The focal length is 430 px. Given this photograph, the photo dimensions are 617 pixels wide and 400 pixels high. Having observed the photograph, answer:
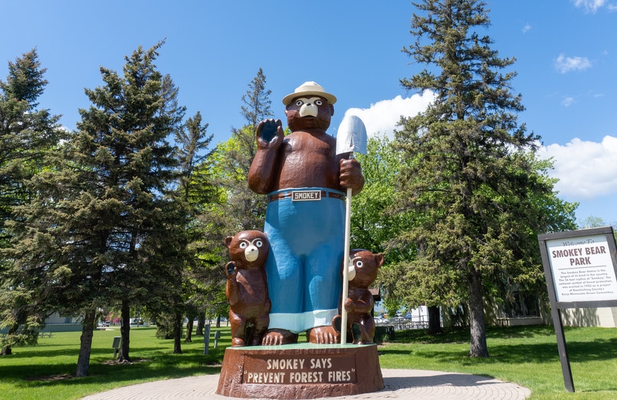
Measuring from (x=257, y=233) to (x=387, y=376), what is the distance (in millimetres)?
3671

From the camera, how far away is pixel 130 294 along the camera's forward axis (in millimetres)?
10203

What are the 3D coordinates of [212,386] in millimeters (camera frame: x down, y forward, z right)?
(3060, 7035, -1583)

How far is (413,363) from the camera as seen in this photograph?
11.9 meters

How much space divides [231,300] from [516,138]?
33.5ft

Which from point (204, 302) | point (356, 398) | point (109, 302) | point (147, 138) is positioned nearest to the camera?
point (356, 398)

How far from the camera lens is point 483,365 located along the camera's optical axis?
10.8 m

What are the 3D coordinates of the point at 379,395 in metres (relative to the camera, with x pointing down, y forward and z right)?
(2.48, 5.46, 0.90)

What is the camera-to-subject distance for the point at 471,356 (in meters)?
12.4

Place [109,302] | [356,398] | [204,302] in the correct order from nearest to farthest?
[356,398], [109,302], [204,302]

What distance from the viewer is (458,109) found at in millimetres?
13188

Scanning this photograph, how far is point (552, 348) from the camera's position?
13914mm

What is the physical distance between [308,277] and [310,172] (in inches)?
66.7

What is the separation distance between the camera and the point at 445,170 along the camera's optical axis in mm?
12984

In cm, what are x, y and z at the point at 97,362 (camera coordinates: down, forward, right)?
(538, 1422, -698)

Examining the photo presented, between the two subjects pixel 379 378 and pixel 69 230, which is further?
pixel 69 230

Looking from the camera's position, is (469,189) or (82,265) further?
(469,189)

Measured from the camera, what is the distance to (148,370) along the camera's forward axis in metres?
11.6

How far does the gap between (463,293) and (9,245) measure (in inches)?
562

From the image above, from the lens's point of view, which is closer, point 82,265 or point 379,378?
point 379,378

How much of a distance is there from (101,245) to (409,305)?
27.4 ft

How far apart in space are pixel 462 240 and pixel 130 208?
873cm

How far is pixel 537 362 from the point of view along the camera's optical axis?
36.9ft
